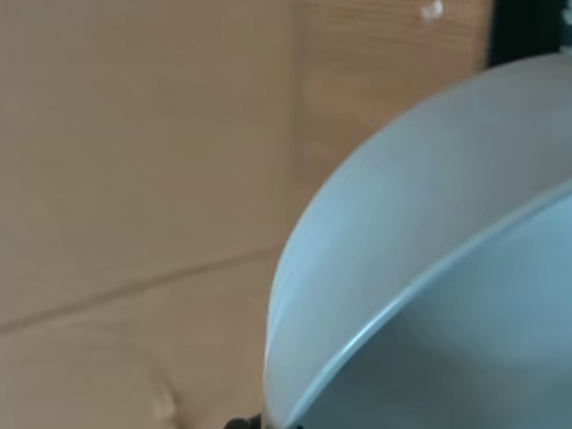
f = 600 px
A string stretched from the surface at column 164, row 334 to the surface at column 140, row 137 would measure 13.7 cm.
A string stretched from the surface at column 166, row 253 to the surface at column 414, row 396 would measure 25.9 cm.
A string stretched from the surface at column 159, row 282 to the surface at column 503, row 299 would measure 27.8 cm.
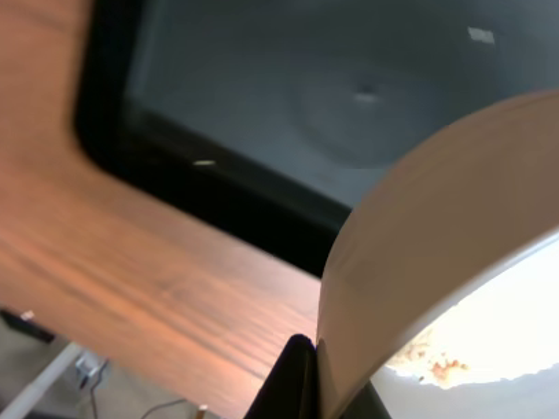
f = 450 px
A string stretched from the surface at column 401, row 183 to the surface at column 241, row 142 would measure 18.1 cm.
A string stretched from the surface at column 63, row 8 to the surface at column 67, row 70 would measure 3.5 cm.
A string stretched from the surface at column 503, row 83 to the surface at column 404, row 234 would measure 17.1 cm.
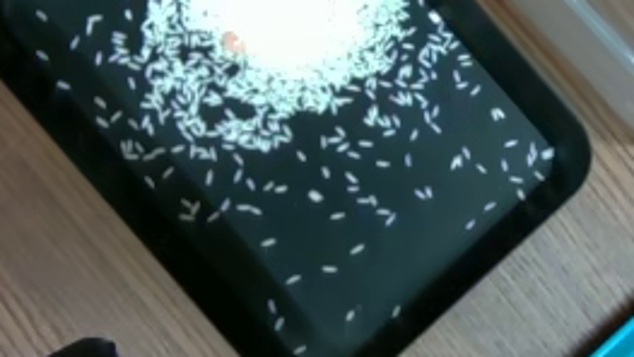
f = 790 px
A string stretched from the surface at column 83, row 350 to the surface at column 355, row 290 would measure 31.0 cm.
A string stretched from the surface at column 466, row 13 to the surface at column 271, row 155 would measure 12.3 cm.
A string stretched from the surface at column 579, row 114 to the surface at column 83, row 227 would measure 25.5 cm.
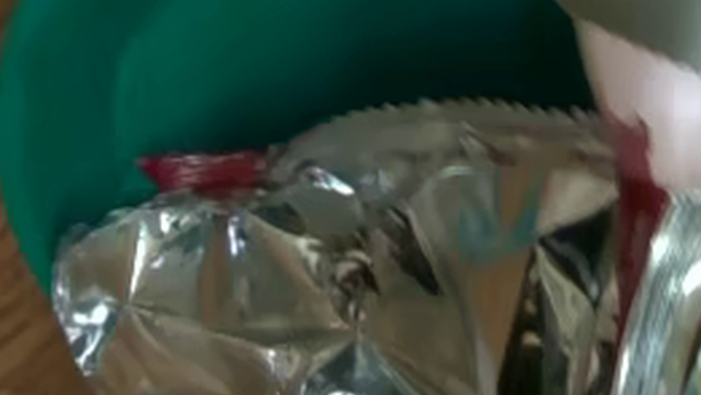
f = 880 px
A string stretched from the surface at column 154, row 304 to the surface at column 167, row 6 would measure 4.8 cm.
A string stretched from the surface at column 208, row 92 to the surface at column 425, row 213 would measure 4.9 cm.
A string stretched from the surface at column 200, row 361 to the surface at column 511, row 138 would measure 5.9 cm.
